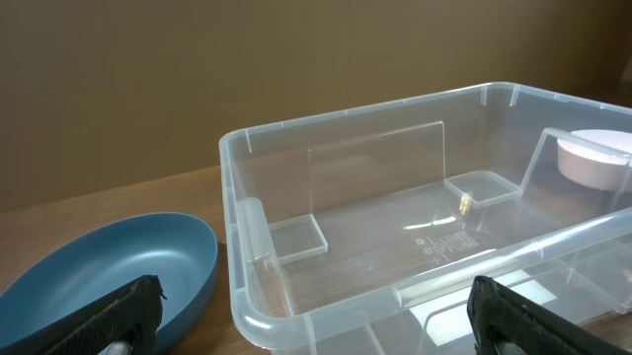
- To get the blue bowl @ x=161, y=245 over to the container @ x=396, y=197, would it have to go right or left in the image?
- Right.
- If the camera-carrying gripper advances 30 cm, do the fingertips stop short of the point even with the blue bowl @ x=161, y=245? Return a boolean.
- False
